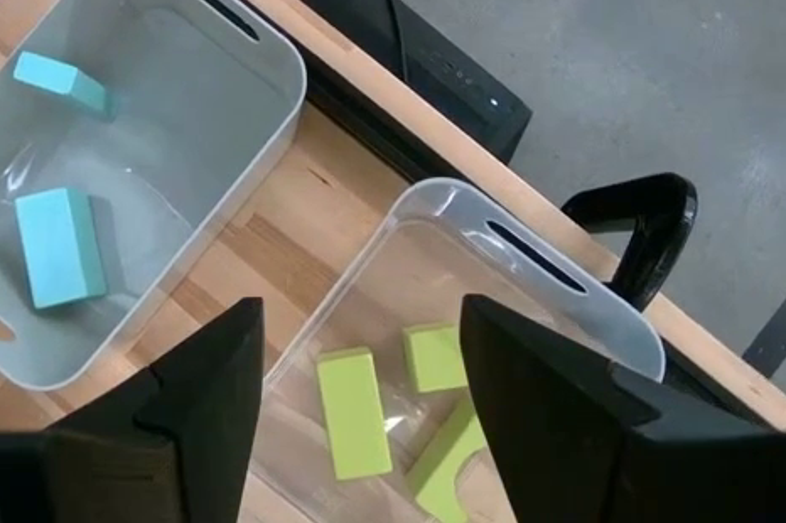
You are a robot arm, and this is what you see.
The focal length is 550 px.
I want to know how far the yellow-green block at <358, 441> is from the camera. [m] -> 0.28 m
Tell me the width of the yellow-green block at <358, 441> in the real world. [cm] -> 3 cm
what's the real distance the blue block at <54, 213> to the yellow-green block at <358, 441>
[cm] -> 20 cm
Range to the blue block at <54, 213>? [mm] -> 291 mm
